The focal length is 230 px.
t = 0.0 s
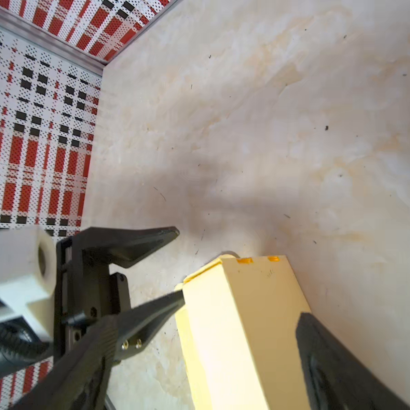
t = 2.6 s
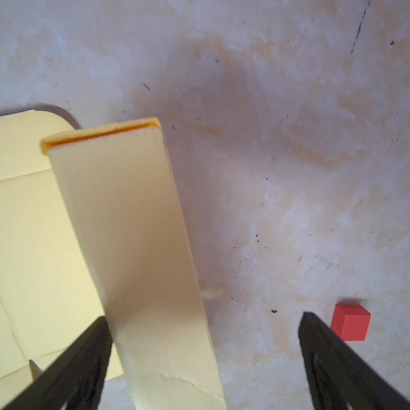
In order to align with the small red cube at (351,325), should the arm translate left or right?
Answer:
Right, that's it.
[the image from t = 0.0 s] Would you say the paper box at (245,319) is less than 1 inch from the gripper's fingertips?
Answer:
no
